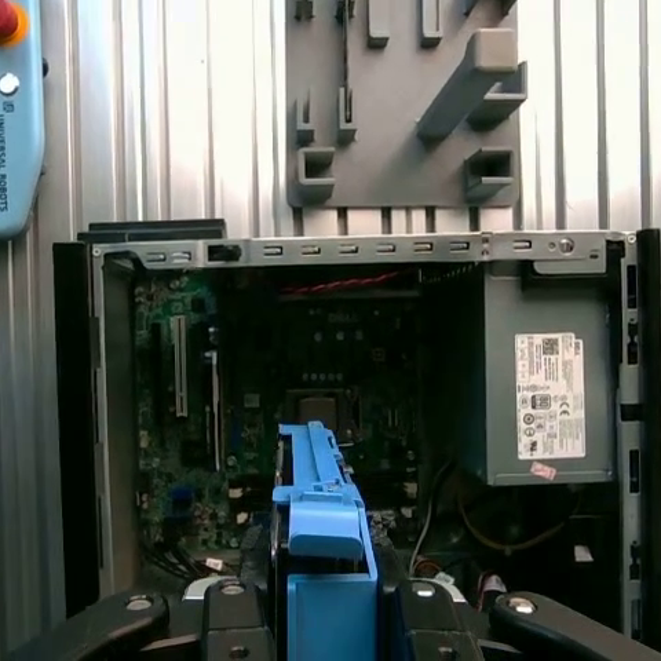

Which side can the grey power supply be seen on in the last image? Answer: Right
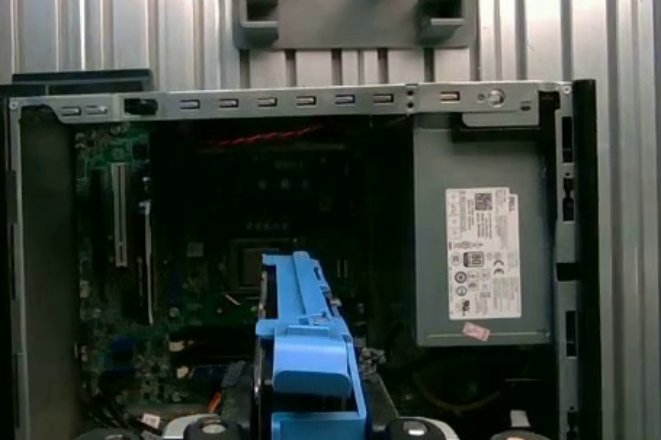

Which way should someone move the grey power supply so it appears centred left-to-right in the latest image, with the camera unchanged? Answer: Left
